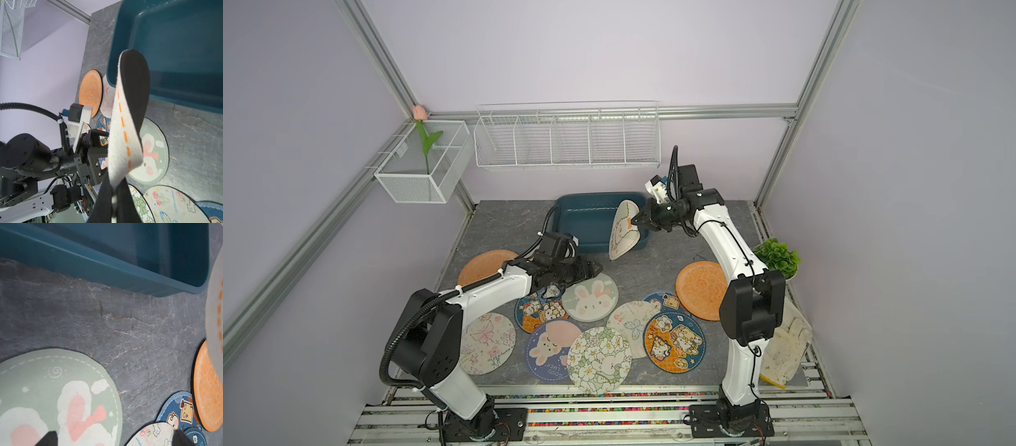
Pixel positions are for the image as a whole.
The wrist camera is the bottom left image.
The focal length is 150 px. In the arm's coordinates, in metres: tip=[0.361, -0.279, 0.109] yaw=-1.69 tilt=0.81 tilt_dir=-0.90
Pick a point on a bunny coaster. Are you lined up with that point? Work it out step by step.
Bunny coaster: pixel (25, 419)
Spot straight below the gripper: (63, 408)
Error right in the picture ≈ -0.037 m
Error up in the picture ≈ -0.004 m
Picture right, in the arm's axes = (cos(yaw), sin(yaw)) = (cos(-1.69), sin(-1.69)) = (-0.119, -0.993)
Picture up, in the arm's axes = (-sin(yaw), cos(yaw)) = (0.993, -0.119)
Move = error right × picture right + error up × picture up = -0.037 × (-0.119, -0.993) + (-0.004) × (0.993, -0.119) = (0.000, 0.037) m
Target = tip + move = (0.361, -0.279) + (0.000, 0.037) = (0.361, -0.242) m
Length of the move = √(0.000² + 0.037²) = 0.037 m
Lined up (within 0.02 m)? 0.037 ≥ 0.02, so no
